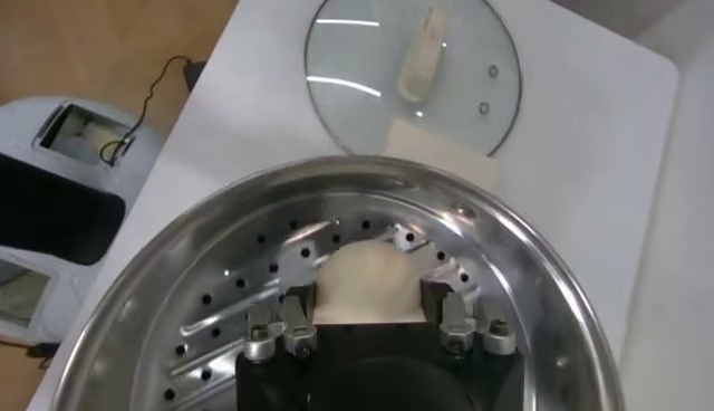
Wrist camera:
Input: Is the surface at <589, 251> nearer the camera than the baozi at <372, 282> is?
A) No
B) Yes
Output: A)
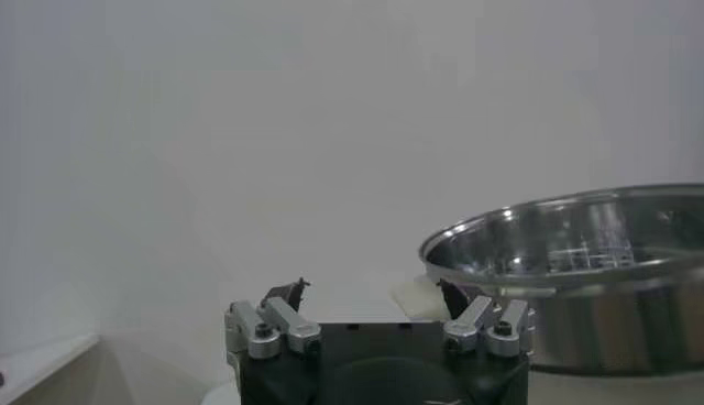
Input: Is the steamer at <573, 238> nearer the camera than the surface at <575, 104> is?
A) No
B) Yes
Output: B)
